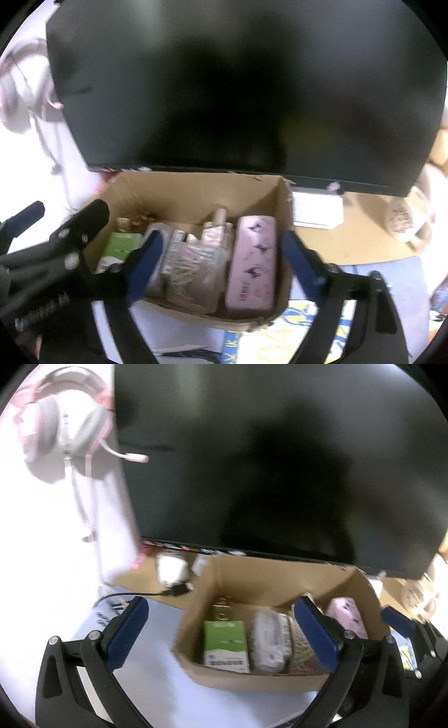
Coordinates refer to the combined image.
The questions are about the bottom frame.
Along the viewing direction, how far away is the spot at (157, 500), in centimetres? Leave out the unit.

22.7

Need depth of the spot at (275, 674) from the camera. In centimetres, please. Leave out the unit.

9.7

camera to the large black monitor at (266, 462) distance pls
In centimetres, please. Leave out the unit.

16.4

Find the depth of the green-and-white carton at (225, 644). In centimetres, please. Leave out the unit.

17.5

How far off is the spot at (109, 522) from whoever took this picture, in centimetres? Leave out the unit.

32.6

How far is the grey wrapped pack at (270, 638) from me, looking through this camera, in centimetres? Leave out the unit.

17.8

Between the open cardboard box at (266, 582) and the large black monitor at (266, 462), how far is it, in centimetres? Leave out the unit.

16.6

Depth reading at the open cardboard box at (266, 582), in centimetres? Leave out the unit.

24.6

